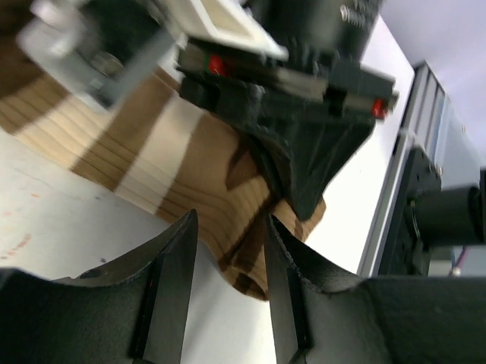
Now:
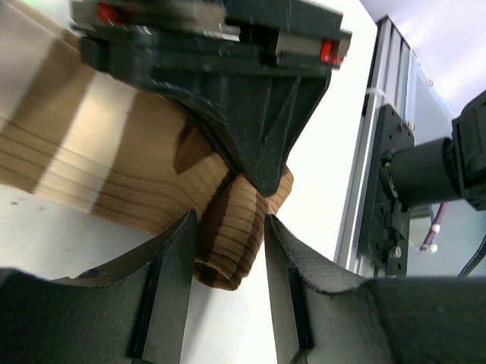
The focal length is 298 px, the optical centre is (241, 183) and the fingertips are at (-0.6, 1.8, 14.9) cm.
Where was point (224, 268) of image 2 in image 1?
[260, 279]
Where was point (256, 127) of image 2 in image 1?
[307, 162]
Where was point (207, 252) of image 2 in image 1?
[249, 265]
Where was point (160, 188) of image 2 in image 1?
[212, 201]
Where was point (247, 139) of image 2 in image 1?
[299, 171]
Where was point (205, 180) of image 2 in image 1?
[249, 199]
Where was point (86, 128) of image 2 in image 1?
[158, 142]
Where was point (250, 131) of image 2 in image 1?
[302, 165]
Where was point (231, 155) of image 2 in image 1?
[283, 183]
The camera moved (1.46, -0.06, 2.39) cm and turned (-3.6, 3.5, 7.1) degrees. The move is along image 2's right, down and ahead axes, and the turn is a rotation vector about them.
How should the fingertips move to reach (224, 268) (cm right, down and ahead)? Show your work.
In image 1: (260, 279)
Lens distortion: small
Corrected for the turn = (260, 279) rotated by (3.6, -3.5, -7.1) degrees = (252, 257)
Disparity in x = 252 - 224 = 28 px
Pixels from centre = 252 - 241 = 11 px
Depth = (focal length · move right - pixels from centre · move ahead) / disparity = (298 · 1.46 - 11 · 2.39) / 28 = (435.08 - 26.29) / 28 = 408.79 / 28 = 14.6 cm
Right of the camera = (x - centre x) · depth / focal length = (224 - 241) · 14.6 / 298 = -0.8 cm
Down from the camera = (y - centre y) · depth / focal length = (268 - 183) · 14.6 / 298 = 4.2 cm
From the fingertips = (right, down, depth) - fingertips = (-0.8, 4.2, 14.6) - (-0.6, 1.8, 14.9) = (-0.2, 2.4, -0.3) cm
If I closed now, would that point be between the fingertips? maybe
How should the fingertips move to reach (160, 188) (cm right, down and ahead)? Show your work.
In image 1: (212, 201)
Lens distortion: small
Corrected for the turn = (212, 201) rotated by (3.6, -3.5, -7.1) degrees = (195, 187)
Disparity in x = 195 - 160 = 35 px
Pixels from centre = 195 - 241 = -46 px
Depth = (focal length · move right - pixels from centre · move ahead) / disparity = (298 · 1.46 - (-46) · 2.39) / 35 = (435.08 - (-109.94)) / 35 = 545.02 / 35 = 15.6 cm
Right of the camera = (x - centre x) · depth / focal length = (160 - 241) · 15.6 / 298 = -4.2 cm
Down from the camera = (y - centre y) · depth / focal length = (188 - 183) · 15.6 / 298 = 0.3 cm
From the fingertips = (right, down, depth) - fingertips = (-4.2, 0.3, 15.6) - (-0.6, 1.8, 14.9) = (-3.6, -1.5, 0.7) cm
If I closed now, would that point be between the fingertips? no
